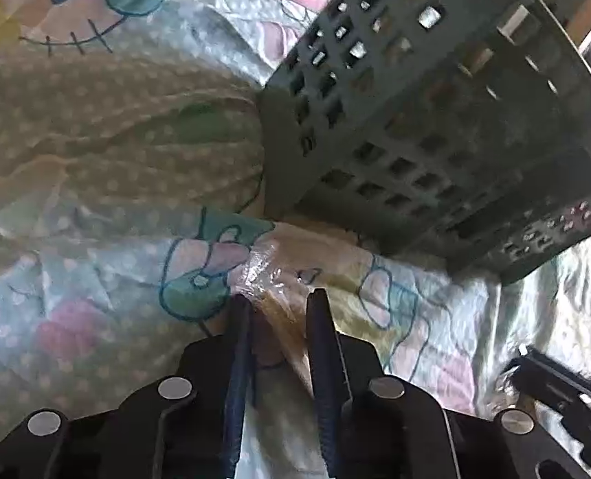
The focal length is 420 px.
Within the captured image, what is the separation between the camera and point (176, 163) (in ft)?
0.405

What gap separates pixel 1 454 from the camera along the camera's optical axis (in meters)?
0.054

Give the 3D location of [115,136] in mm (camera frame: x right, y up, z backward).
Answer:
(-52, 30, -113)

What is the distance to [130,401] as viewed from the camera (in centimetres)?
7.4

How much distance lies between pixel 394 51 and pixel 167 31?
0.089 meters

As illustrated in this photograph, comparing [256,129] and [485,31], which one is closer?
[485,31]

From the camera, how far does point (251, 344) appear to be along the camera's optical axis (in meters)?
0.114

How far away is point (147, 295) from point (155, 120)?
0.057 meters

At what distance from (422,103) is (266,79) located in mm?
87

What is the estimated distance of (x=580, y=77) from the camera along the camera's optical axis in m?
0.093

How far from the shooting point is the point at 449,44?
0.287 ft

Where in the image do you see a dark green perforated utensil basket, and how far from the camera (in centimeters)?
[443, 130], 11.3 centimeters

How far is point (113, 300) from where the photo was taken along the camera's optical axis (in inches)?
3.76

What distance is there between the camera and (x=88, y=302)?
91mm

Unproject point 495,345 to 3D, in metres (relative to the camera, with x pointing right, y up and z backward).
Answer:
(0.104, -0.056, -0.199)

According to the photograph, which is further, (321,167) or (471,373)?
(471,373)

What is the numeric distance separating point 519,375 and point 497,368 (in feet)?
0.064

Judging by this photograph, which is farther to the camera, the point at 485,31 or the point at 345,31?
the point at 345,31
